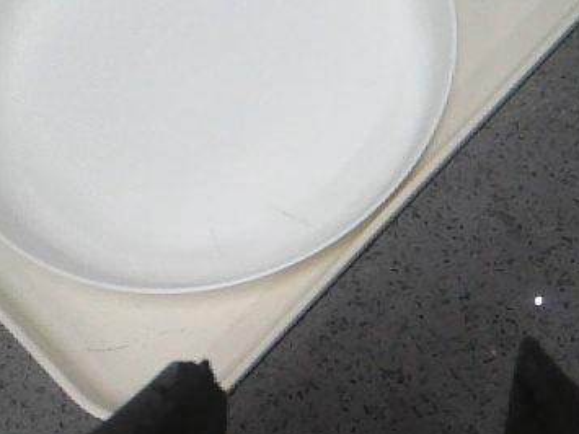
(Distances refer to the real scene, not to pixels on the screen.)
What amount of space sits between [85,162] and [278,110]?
0.071m

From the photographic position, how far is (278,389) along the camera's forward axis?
0.256 m

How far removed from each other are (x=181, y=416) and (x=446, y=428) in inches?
6.17

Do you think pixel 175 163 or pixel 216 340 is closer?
pixel 216 340

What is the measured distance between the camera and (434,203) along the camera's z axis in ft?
0.889

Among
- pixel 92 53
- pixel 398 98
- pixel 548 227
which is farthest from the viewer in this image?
pixel 92 53

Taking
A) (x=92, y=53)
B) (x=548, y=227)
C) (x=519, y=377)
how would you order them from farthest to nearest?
(x=92, y=53)
(x=548, y=227)
(x=519, y=377)

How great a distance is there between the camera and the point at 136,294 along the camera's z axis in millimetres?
276

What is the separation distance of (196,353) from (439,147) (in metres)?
0.107

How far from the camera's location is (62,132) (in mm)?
303

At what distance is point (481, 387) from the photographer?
0.800 ft

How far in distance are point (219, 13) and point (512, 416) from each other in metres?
0.234

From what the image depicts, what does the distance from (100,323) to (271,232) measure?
0.064m

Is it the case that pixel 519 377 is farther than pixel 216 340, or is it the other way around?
pixel 216 340

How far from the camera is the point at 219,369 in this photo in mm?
259

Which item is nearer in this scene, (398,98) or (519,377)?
(519,377)

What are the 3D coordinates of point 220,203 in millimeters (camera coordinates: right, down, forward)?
(-24, -5, 281)

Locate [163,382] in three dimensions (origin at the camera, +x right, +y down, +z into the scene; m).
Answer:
(-0.017, 0.022, 0.108)

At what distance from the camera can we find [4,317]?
26.9 centimetres

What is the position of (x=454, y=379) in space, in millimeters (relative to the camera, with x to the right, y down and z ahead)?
(52, 51, 246)

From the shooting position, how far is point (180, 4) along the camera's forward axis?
31.7 centimetres

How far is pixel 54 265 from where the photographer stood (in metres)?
0.264

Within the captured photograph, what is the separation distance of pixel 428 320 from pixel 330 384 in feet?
0.123
